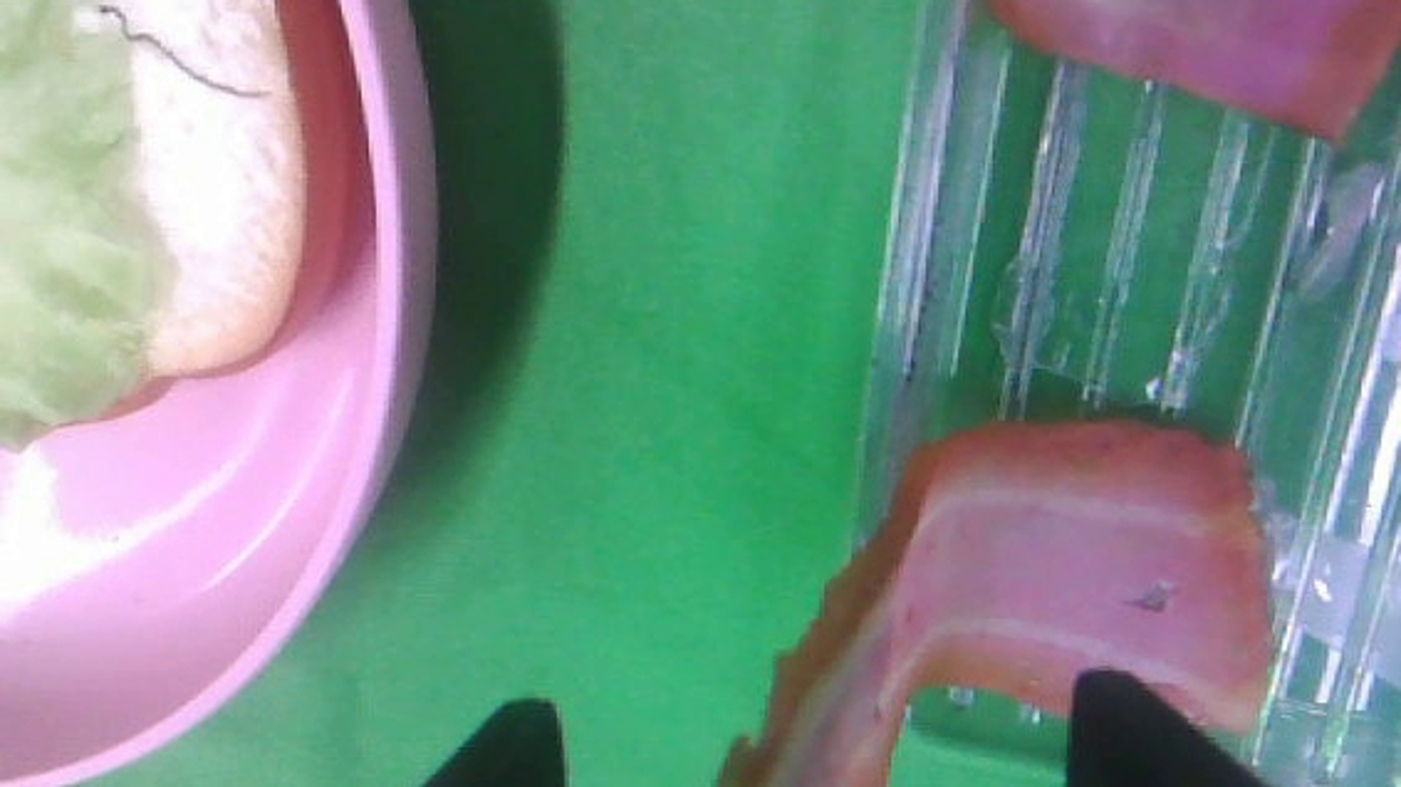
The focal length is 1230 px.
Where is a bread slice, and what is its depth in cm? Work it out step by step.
Position in the image: (224, 179)
Edge pixels: (140, 139), (296, 108)
Apparent span = √((296 − 140)² + (139 − 108)²) = 159 px
Actual span ≈ 2.2 cm
Depth = focal length × actual span ÷ apparent span = 1230 × 2.2 ÷ 159 = 17.0 cm
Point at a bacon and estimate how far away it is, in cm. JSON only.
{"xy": [1273, 11], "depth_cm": 15.5}
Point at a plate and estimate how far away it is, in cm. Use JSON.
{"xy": [179, 530], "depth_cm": 20.5}
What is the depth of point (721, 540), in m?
0.198
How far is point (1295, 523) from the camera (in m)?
0.179
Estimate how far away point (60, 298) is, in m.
0.176
